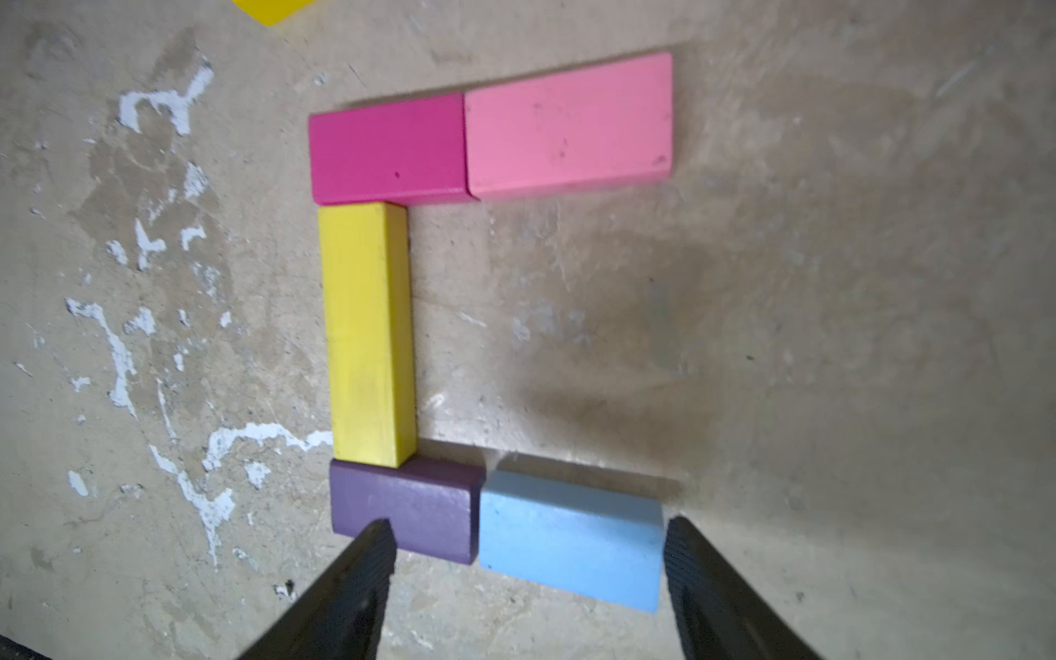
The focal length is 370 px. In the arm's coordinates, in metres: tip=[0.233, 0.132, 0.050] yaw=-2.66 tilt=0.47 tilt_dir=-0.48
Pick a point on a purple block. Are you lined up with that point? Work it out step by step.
Purple block: at (427, 496)
Where the gripper would land: (557, 472)
Gap right in the picture ~ -0.046 m
Gap up in the picture ~ -0.010 m
Picture right, in the arm's axes = (cos(yaw), sin(yaw)) = (cos(-2.66), sin(-2.66)) = (-0.886, -0.463)
Picture up, in the arm's axes = (-sin(yaw), cos(yaw)) = (0.463, -0.886)
Move = gap right * picture right + gap up * picture up = -0.046 * (-0.886, -0.463) + (-0.010) * (0.463, -0.886) = (0.036, 0.030) m
Target = tip + move = (0.233, 0.132) + (0.036, 0.030) = (0.269, 0.162) m
Distance to move = sqrt(0.036**2 + 0.030**2) = 0.047 m
Lined up (within 0.02 m)? 0.047 >= 0.02, so no
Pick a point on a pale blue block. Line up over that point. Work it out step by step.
Pale blue block: at (577, 539)
Where the gripper would land: (557, 472)
Gap right in the picture ~ 0.009 m
Gap up in the picture ~ -0.017 m
Picture right, in the arm's axes = (cos(yaw), sin(yaw)) = (cos(-2.66), sin(-2.66)) = (-0.886, -0.463)
Picture up, in the arm's axes = (-sin(yaw), cos(yaw)) = (0.463, -0.886)
Move = gap right * picture right + gap up * picture up = 0.009 * (-0.886, -0.463) + (-0.017) * (0.463, -0.886) = (-0.016, 0.011) m
Target = tip + move = (0.233, 0.132) + (-0.016, 0.011) = (0.217, 0.143) m
Distance to move = sqrt((-0.016)**2 + 0.011**2) = 0.019 m
Already lined up (within 0.02 m)? 0.019 < 0.02, so yes
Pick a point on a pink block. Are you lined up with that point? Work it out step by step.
Pink block: at (577, 129)
Where the gripper would land: (557, 472)
Gap right in the picture ~ 0.008 m
Gap up in the picture ~ 0.102 m
Picture right, in the arm's axes = (cos(yaw), sin(yaw)) = (cos(-2.66), sin(-2.66)) = (-0.886, -0.463)
Picture up, in the arm's axes = (-sin(yaw), cos(yaw)) = (0.463, -0.886)
Move = gap right * picture right + gap up * picture up = 0.008 * (-0.886, -0.463) + 0.102 * (0.463, -0.886) = (0.040, -0.094) m
Target = tip + move = (0.233, 0.132) + (0.040, -0.094) = (0.273, 0.038) m
Distance to move = sqrt(0.040**2 + (-0.094)**2) = 0.102 m
Lined up (within 0.02 m)? 0.102 >= 0.02, so no
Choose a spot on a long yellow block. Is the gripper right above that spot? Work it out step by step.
Long yellow block: at (361, 230)
Where the gripper would land: (557, 472)
Gap right in the picture ~ -0.067 m
Gap up in the picture ~ 0.079 m
Picture right, in the arm's axes = (cos(yaw), sin(yaw)) = (cos(-2.66), sin(-2.66)) = (-0.886, -0.463)
Picture up, in the arm's axes = (-sin(yaw), cos(yaw)) = (0.463, -0.886)
Move = gap right * picture right + gap up * picture up = -0.067 * (-0.886, -0.463) + 0.079 * (0.463, -0.886) = (0.096, -0.039) m
Target = tip + move = (0.233, 0.132) + (0.096, -0.039) = (0.329, 0.093) m
Distance to move = sqrt(0.096**2 + (-0.039)**2) = 0.104 m
Lined up (within 0.02 m)? 0.104 >= 0.02, so no
